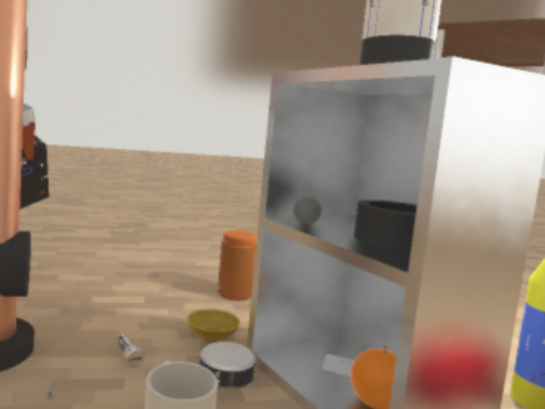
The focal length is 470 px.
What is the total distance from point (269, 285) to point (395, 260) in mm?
257

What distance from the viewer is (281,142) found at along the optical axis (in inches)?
28.96

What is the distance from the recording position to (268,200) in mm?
742

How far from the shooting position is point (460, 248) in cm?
54.7

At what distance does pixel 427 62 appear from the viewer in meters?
0.50

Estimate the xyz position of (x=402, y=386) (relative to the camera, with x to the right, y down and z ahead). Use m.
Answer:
(0.137, 0.195, 0.543)

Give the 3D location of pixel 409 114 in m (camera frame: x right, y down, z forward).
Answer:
(0.208, -0.140, 0.755)

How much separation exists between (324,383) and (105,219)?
3.801ft

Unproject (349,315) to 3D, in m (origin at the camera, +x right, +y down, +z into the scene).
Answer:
(0.132, 0.195, 0.872)

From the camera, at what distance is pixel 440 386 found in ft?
1.89

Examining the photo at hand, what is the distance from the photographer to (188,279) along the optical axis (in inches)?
44.41

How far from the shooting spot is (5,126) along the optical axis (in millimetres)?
636

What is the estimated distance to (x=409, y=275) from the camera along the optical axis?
53.0 cm

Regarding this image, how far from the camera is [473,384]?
0.61 meters
